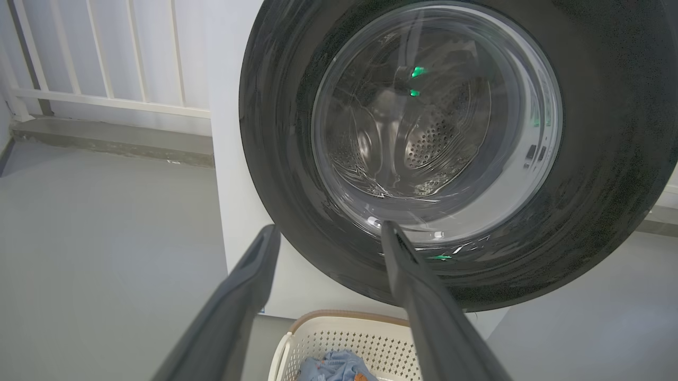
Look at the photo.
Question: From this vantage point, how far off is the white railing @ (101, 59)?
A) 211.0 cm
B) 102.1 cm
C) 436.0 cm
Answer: B) 102.1 cm

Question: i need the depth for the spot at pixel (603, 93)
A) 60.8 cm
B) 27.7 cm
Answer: B) 27.7 cm

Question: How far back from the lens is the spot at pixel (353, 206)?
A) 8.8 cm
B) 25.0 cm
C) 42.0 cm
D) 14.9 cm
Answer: C) 42.0 cm

